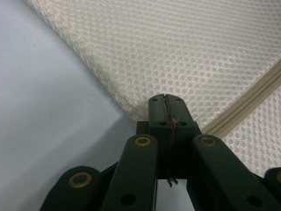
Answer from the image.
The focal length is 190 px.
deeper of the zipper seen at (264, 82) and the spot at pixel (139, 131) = zipper seen at (264, 82)
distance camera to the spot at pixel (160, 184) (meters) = 0.104
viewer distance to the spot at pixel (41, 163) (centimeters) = 9.9
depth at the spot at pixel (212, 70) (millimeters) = 126
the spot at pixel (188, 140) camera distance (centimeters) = 7.4
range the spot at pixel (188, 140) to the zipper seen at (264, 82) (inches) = 3.7
